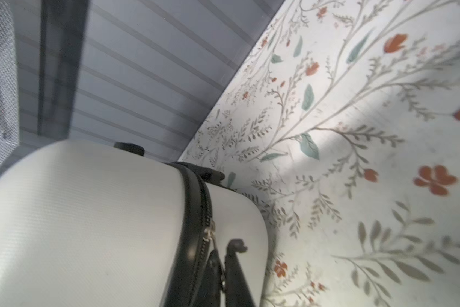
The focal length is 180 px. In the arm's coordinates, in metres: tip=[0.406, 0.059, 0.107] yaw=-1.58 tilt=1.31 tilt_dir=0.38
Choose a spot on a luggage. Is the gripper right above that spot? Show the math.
Luggage: pixel (64, 228)
Where the gripper would land: (324, 272)
Error right in the picture: about -0.037 m
Error up in the picture: about 0.012 m
Picture right, in the arm's axes = (cos(yaw), sin(yaw)) = (cos(-1.58), sin(-1.58)) = (-0.009, -1.000)
Picture up, in the arm's axes = (-sin(yaw), cos(yaw)) = (1.000, -0.009)
Move = error right * picture right + error up * picture up = -0.037 * (-0.009, -1.000) + 0.012 * (1.000, -0.009) = (0.012, 0.037) m
New position = tip + move = (0.406, 0.059) + (0.012, 0.037) = (0.418, 0.096) m
Length of the move = sqrt(0.012^2 + 0.037^2) = 0.039 m
Lined up (within 0.02 m)? 0.039 >= 0.02, so no
